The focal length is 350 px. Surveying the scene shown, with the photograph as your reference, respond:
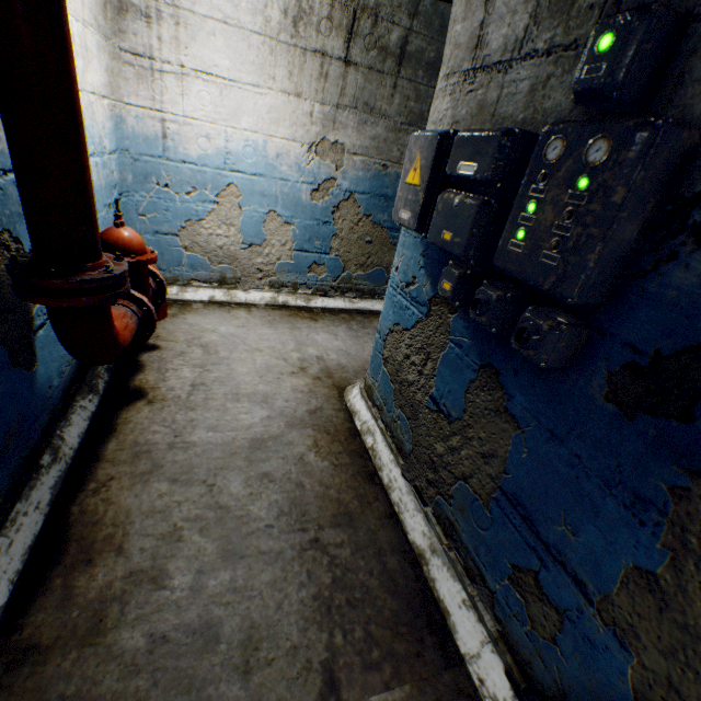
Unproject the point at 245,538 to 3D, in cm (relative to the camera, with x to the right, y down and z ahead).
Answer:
(-46, 83, 156)

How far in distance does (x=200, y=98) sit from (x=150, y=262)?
5.50 ft

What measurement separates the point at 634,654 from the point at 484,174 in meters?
1.34

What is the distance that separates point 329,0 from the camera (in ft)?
8.88

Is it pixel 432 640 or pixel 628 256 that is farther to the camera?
pixel 432 640

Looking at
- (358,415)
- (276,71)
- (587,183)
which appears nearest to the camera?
(587,183)

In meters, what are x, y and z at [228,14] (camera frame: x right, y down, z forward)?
(-0.92, -2.52, 2.63)

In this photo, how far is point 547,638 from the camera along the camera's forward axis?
1.07m

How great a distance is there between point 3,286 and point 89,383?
3.00 feet

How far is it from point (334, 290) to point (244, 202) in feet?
4.31

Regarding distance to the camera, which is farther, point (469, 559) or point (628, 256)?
point (469, 559)

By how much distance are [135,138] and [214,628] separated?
11.1 feet

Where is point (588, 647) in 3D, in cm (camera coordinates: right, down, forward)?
(64, 80, 95)

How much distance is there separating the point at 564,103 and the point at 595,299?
618 mm

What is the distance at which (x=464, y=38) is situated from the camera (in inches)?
57.5

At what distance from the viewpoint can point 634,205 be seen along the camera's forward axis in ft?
2.54

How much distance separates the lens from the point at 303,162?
3.30 metres

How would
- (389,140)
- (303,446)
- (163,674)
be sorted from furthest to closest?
(389,140) > (303,446) > (163,674)

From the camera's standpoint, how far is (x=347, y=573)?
1.51 metres

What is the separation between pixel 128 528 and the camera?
1.50 meters

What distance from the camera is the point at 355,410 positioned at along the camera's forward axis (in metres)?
2.40

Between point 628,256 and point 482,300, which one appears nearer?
point 628,256

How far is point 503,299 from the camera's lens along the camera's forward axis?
1.11 m
